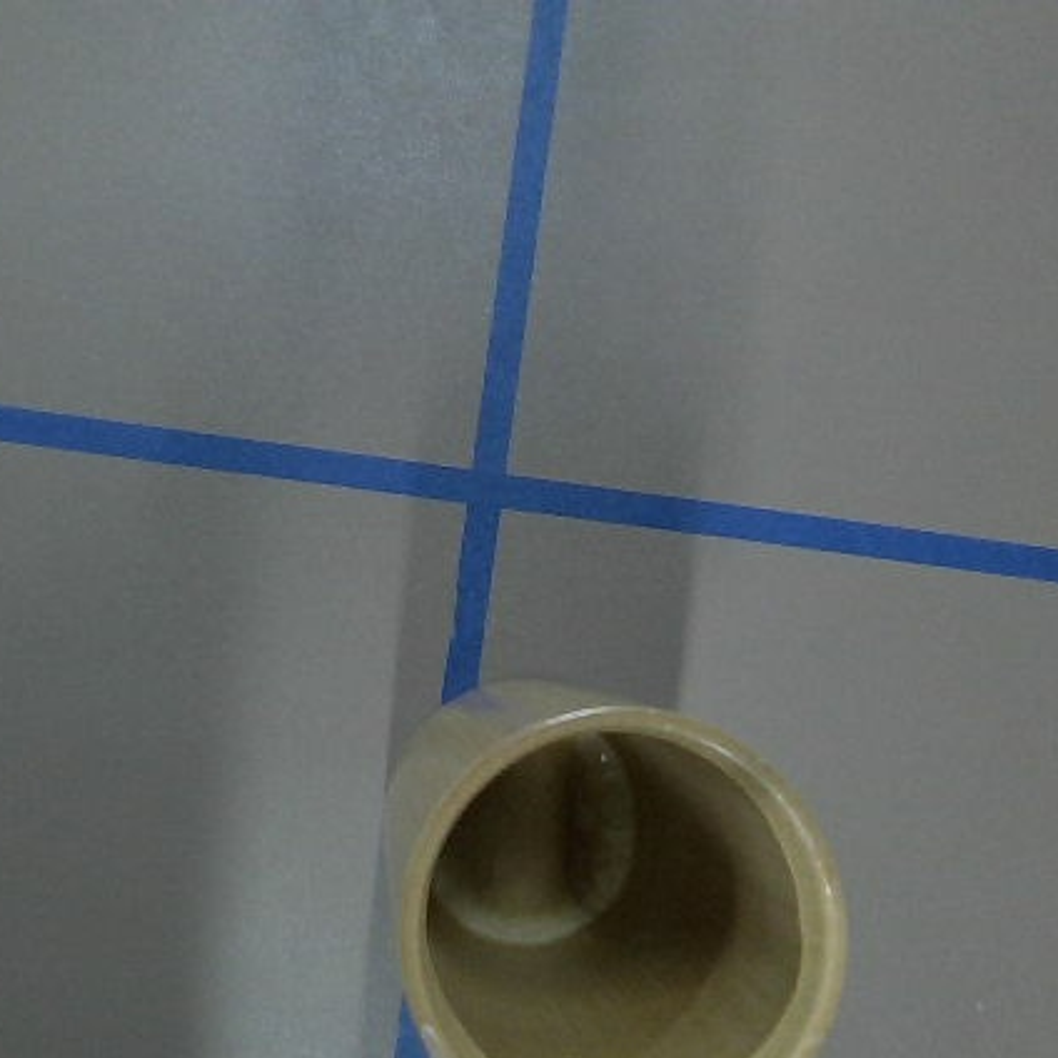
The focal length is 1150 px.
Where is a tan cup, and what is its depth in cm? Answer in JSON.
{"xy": [622, 924], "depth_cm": 31.6}
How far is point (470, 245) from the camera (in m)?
0.340
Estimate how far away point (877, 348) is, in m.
0.345
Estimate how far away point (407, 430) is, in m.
0.338
